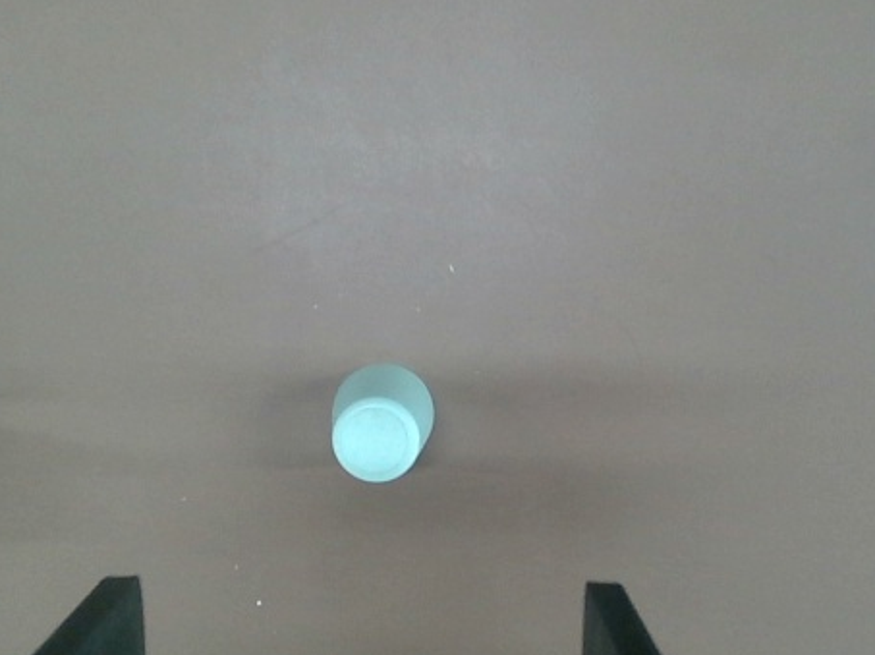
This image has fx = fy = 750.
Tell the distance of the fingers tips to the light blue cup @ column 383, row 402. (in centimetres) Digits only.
31.6

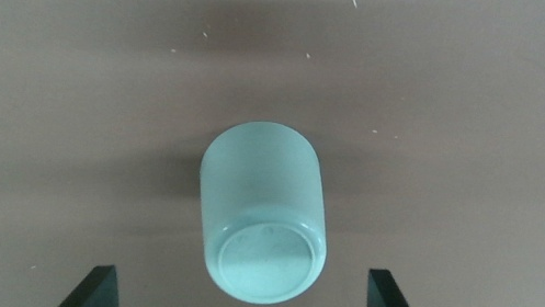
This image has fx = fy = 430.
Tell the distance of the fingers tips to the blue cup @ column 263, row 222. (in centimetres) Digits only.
2.8

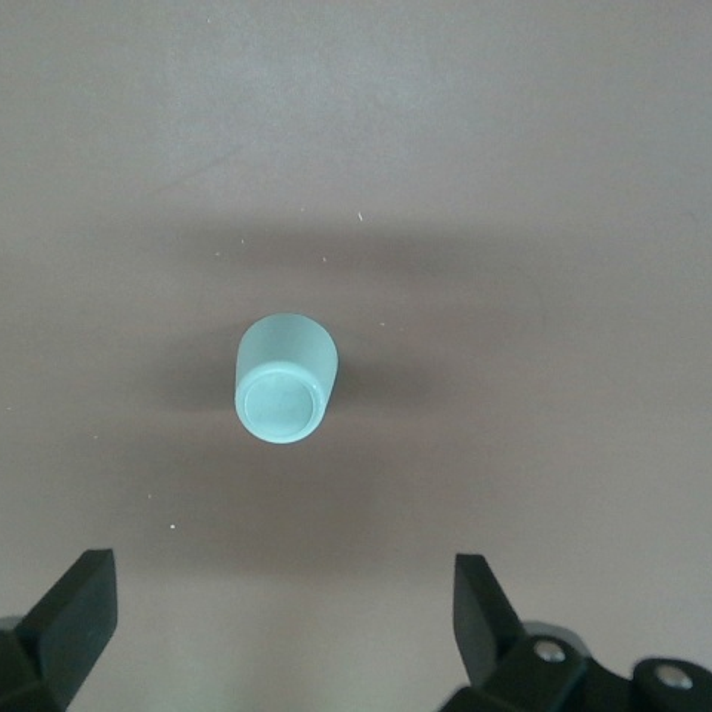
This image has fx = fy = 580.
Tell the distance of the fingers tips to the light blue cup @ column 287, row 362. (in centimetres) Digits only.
20.0

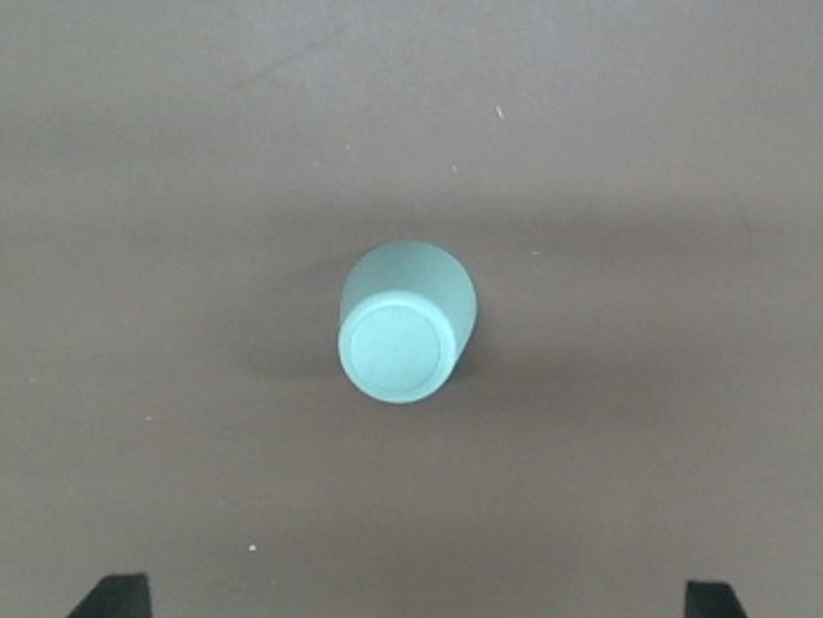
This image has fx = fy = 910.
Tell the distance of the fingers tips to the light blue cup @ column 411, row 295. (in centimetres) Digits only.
27.3

